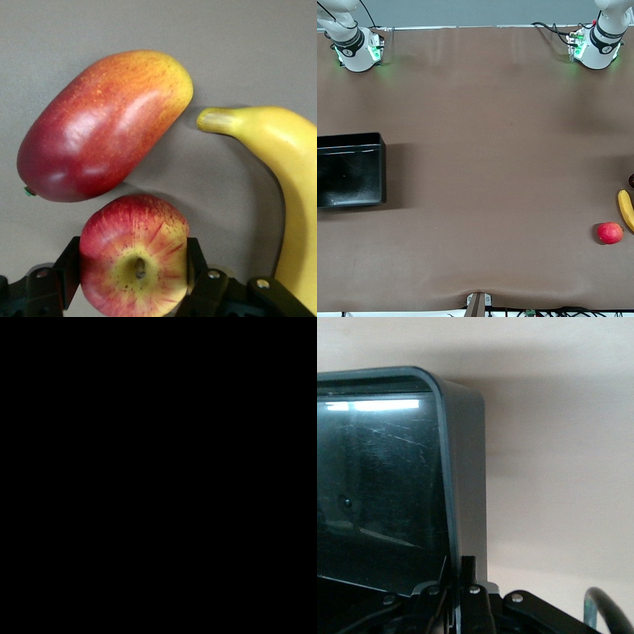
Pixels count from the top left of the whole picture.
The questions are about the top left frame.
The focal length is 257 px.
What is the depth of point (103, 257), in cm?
13.5
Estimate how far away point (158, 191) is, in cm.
19.8
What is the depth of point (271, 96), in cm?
19.1
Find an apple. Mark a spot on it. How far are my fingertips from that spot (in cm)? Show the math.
Where the fingertips would meet: at (134, 258), depth: about 16.4 cm
Apple: at (134, 254), depth: about 13.7 cm
Forward = object depth - fingertip depth = 13.7 - 16.4 = -2.7 cm
Right of the fingertips: about 0.2 cm
Down from the fingertips: about -1.2 cm
Distance = sqrt(forward^2 + right^2 + down^2) = sqrt((-2.7)^2 + 0.2^2 + (-1.2)^2) = 3.0 cm
